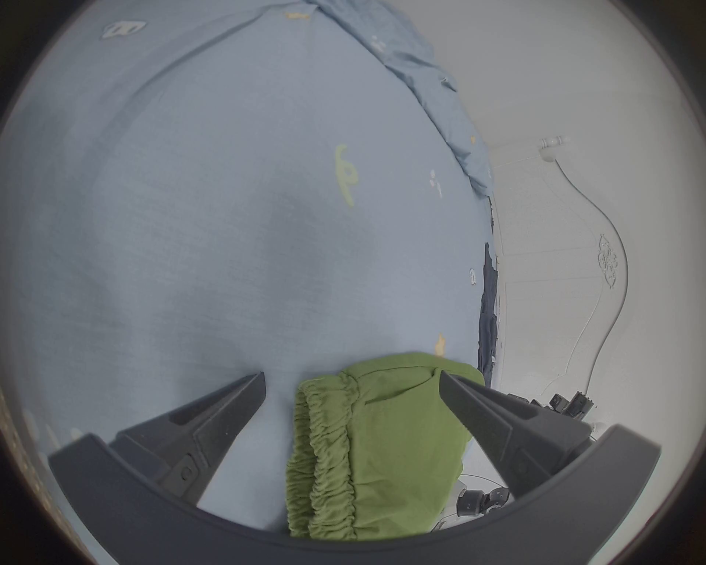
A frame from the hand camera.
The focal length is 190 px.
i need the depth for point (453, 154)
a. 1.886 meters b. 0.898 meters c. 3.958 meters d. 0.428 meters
d.
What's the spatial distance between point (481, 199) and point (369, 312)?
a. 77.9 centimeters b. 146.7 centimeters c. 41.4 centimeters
a.
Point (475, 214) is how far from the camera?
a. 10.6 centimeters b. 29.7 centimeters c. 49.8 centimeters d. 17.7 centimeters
c.
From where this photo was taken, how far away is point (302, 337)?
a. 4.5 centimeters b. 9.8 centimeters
b.
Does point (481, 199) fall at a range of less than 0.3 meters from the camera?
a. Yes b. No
b.
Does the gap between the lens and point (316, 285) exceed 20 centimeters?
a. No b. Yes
a.
